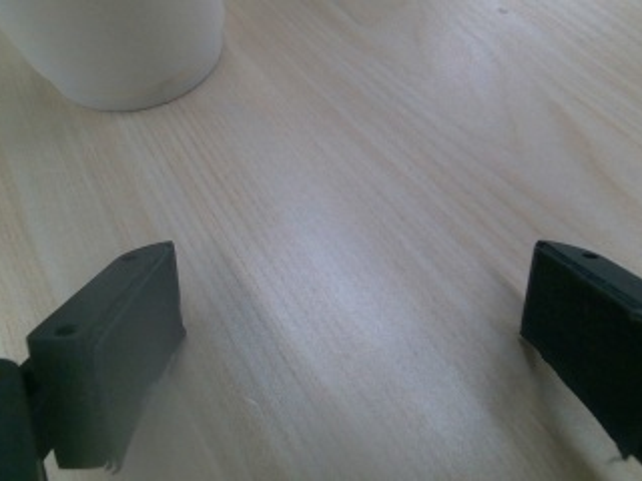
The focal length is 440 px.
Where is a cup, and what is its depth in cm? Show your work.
Pixel: (115, 47)
Opposite edges: (23, 55), (219, 55)
Span in the image = 219 - 23 = 196 px
Physical span ≈ 5.7 cm
Distance = focal length · physical span / span in the image = 440 · 5.7 / 196 = 12.8 cm
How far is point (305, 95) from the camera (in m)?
0.142
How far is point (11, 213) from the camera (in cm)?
12.3
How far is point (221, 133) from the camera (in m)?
0.135
